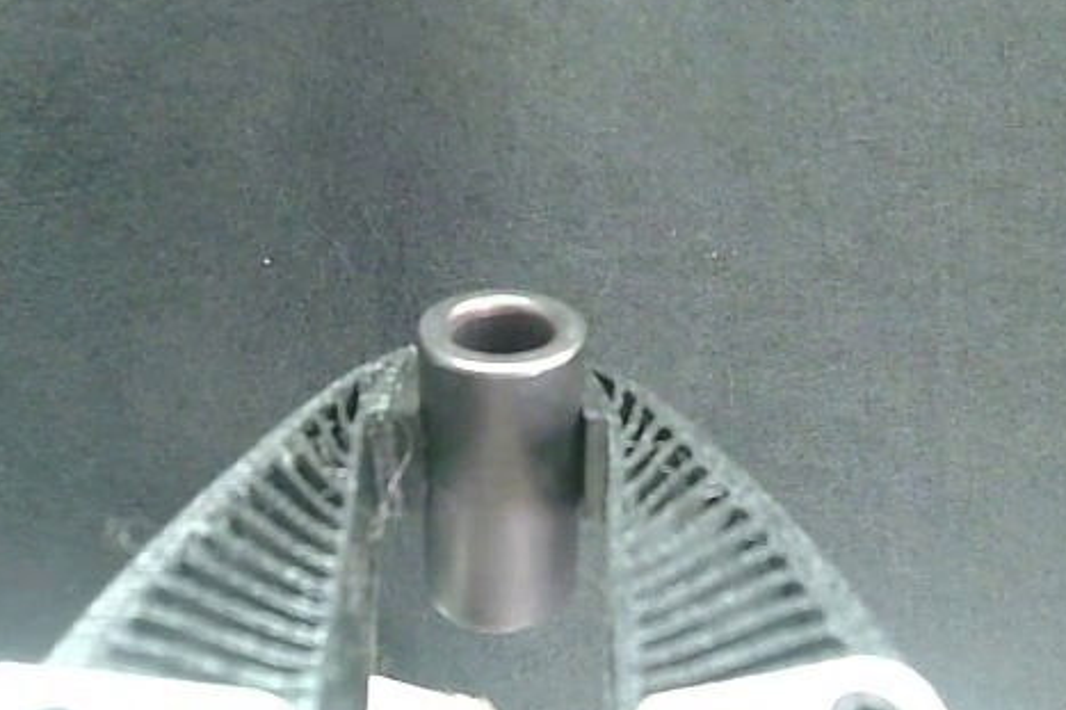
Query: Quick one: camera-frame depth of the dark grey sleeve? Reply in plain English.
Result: It's about 11.9 cm away.
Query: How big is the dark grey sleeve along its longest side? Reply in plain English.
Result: About 4.2 cm.
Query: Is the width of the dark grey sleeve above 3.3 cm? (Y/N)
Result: N.
